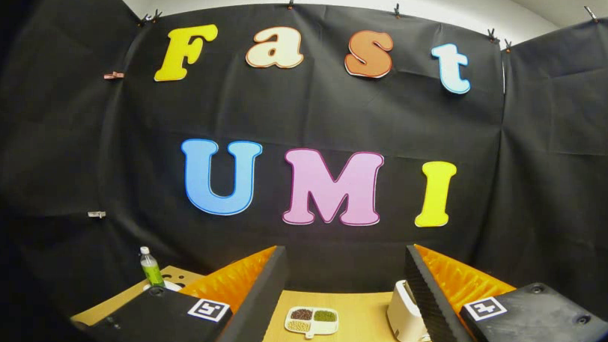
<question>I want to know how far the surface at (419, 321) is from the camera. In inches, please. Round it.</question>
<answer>16 inches</answer>
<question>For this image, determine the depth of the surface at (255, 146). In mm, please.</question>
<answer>864 millimeters</answer>
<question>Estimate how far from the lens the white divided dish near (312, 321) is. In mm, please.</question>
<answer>629 millimeters</answer>
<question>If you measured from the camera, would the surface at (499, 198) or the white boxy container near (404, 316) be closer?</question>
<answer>the white boxy container near (404, 316)</answer>
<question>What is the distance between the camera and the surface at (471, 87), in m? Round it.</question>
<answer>0.78 meters</answer>
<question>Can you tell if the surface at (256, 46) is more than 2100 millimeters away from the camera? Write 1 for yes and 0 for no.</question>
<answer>0</answer>
